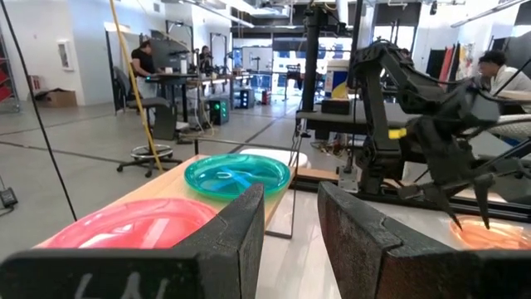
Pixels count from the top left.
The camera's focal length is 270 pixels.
What's the z-distance of the wooden board seen at column 168, row 186 from the camera, in centimeters? Leave out the unit.
39.1
Left/right offset of the wooden board seen at column 168, row 186 with respect to the end effector, in centimeters?
left by 15.5
In which lateral direction, left or right, does the plate seen at column 221, row 174 sit relative to the gripper?
left
